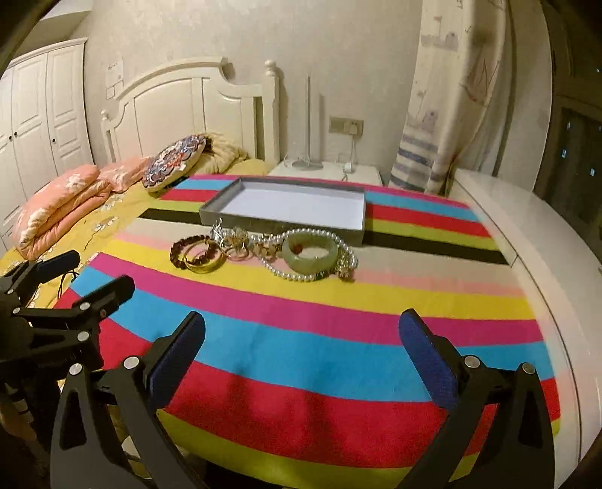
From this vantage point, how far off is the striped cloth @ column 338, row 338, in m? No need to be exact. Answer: The distance from the camera to the striped cloth @ column 338, row 338 is 0.23 m.
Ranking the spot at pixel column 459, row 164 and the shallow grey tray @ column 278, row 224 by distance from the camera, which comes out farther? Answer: Of the spot at pixel column 459, row 164 and the shallow grey tray @ column 278, row 224, the one farther from the camera is the spot at pixel column 459, row 164.
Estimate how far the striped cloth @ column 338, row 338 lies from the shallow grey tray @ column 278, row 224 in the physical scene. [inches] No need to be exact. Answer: The direct distance between the shallow grey tray @ column 278, row 224 and the striped cloth @ column 338, row 338 works out to 8 in.
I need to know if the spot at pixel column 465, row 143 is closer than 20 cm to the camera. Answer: no
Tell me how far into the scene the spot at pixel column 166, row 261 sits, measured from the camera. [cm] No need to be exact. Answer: Along the camera's viewing axis, the spot at pixel column 166, row 261 is 32 cm out.
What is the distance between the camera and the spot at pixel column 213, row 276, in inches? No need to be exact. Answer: The distance between the lens and the spot at pixel column 213, row 276 is 12 in.
